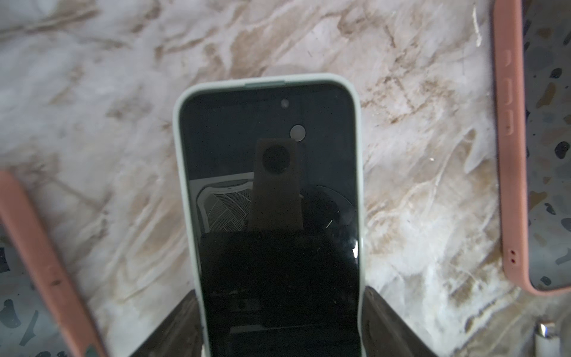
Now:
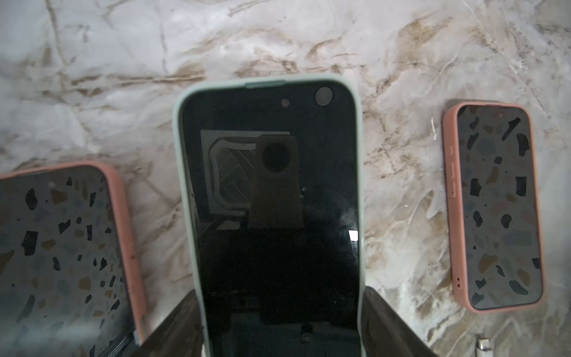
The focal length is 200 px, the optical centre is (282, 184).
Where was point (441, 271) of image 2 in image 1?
[486, 243]
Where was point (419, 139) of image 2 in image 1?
[451, 51]
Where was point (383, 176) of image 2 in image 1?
[394, 120]
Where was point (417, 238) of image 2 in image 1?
[450, 202]
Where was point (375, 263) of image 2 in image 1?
[387, 245]
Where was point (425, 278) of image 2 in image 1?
[462, 256]
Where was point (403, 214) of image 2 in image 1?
[428, 172]
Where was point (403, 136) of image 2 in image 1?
[425, 49]
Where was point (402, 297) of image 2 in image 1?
[428, 283]
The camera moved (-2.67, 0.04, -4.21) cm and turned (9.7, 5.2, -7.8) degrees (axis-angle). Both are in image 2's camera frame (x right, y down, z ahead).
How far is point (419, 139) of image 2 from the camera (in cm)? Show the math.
In image 1: (451, 51)
Lens distortion: small, but non-square pixels can throw off triangulation
Depth by eye ≈ 15.6 cm
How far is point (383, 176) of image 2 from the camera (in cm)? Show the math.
In image 1: (394, 120)
Lens distortion: small
With the camera's turn undone = (394, 120) rotated by (-9.7, -5.2, 7.8) degrees = (373, 171)
Shift in x = 373 − 383 = -10 px
Pixels from centre = 373 − 282 = 91 px
Depth = (focal length × move right − pixels from centre × move ahead) / shift = (200 × (-2.67) − 91 × (-4.21)) / (-10) = (-534 − (-383.11)) / (-10) = -150.89 / (-10) = 15.1 cm
